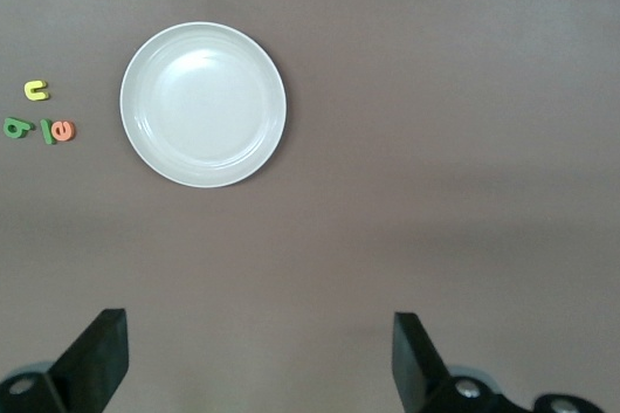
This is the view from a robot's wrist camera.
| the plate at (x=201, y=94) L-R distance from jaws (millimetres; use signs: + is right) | -100 |
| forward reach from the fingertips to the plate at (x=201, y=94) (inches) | 16.1 |
